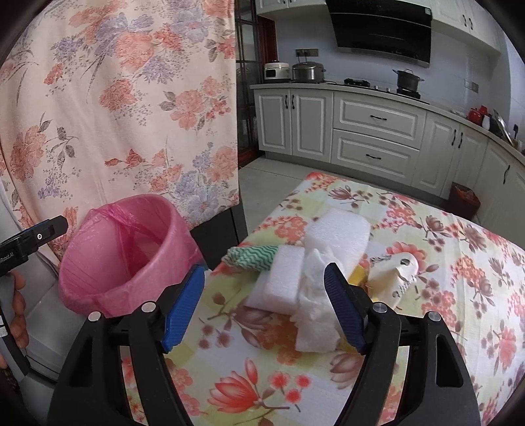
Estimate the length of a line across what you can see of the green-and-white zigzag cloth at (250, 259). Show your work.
Actual span: about 3.0 cm
Endpoints: (250, 246), (250, 269)
Span in pixels = 269 - 246 = 23 px
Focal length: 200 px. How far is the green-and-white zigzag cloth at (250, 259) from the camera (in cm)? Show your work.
Depth = focal length * actual span / span in pixels = 200 * 3.0 / 23 = 26.1 cm
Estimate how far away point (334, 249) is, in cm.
19.0
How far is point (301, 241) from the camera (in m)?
0.313
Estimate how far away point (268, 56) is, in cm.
173.3
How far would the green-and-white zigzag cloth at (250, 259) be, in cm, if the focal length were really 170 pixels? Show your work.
Depth = focal length * actual span / span in pixels = 170 * 3.0 / 23 = 22.2 cm
